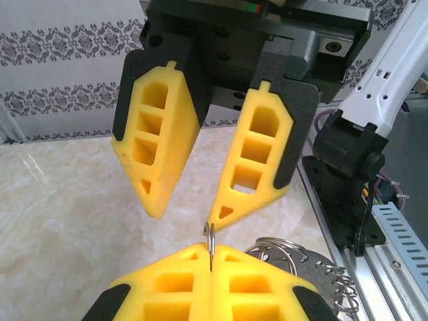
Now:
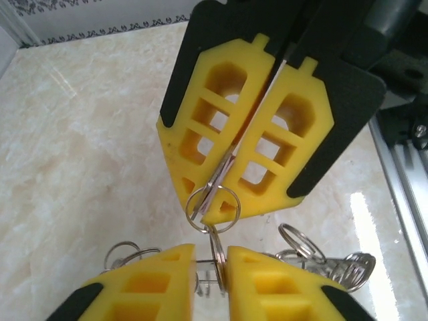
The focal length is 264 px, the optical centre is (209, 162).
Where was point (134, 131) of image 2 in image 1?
[111, 231]
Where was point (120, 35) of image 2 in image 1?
[104, 139]
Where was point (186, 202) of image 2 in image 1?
moved
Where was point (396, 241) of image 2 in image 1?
out of view
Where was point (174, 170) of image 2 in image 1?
moved
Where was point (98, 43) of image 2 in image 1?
[83, 144]
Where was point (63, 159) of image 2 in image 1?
[31, 259]
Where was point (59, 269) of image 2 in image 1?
out of view
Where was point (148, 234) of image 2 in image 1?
out of view
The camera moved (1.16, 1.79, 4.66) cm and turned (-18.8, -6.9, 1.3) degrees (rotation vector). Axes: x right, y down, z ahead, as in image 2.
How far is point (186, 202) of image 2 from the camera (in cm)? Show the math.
Same point in image 1: it moved, so can't triangulate
Depth ≈ 9.6 cm
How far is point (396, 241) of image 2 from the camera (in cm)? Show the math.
Same point in image 1: out of view, so can't triangulate
Depth ≈ 27.0 cm
